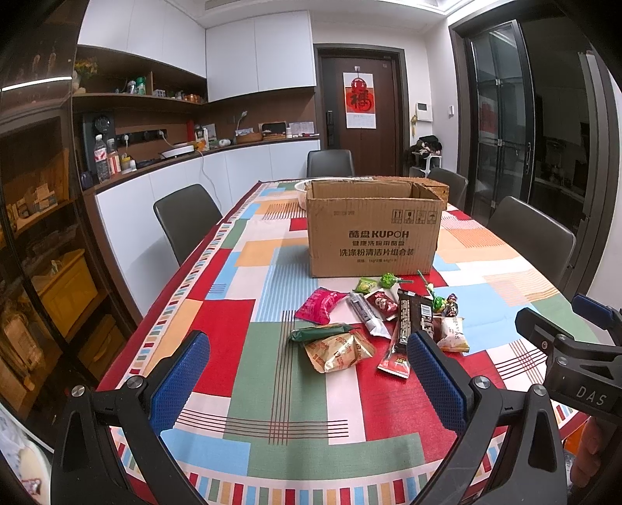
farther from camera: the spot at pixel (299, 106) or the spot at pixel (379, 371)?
It would be the spot at pixel (299, 106).
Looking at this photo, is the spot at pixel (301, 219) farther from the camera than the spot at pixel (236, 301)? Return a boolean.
true
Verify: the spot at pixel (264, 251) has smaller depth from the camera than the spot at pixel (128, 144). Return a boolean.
true
